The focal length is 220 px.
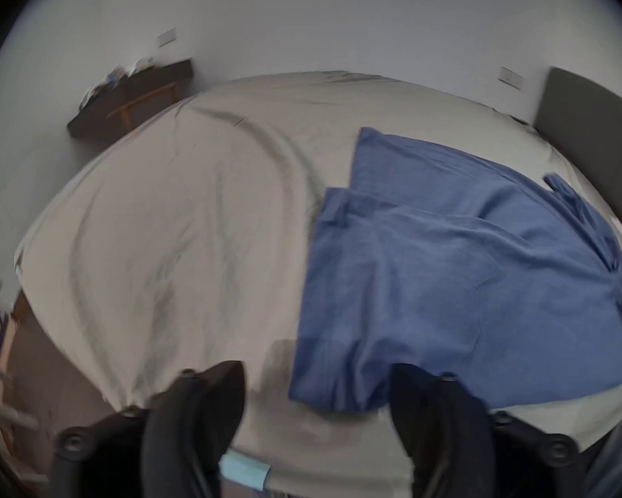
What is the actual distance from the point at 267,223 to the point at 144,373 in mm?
156

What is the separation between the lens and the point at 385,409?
98 millimetres

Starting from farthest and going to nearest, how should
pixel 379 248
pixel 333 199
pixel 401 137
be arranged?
pixel 401 137 > pixel 333 199 > pixel 379 248

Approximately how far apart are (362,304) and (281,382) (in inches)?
2.82

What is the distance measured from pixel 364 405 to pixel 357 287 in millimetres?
77

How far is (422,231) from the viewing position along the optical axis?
179mm

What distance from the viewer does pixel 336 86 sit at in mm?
657

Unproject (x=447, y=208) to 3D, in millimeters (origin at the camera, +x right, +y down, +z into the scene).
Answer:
(142, -45, 202)

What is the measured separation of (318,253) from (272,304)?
0.170 ft

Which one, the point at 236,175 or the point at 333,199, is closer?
the point at 333,199

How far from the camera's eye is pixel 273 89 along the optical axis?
66.3cm

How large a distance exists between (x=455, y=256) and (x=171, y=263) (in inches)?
9.61

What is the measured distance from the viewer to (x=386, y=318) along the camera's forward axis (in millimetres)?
130

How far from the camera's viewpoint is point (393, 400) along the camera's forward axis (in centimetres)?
8.5

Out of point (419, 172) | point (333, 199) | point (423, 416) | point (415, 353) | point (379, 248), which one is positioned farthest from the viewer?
point (419, 172)

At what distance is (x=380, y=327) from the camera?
4.96 inches

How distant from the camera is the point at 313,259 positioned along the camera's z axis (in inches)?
6.43

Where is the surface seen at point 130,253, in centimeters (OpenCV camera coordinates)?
(-18.7, 0.1, 18.1)

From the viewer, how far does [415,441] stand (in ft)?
0.182

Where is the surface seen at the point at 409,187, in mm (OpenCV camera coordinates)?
(107, -69, 223)

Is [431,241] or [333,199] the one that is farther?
[333,199]

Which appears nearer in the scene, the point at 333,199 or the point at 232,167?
the point at 333,199

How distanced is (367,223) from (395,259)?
42mm
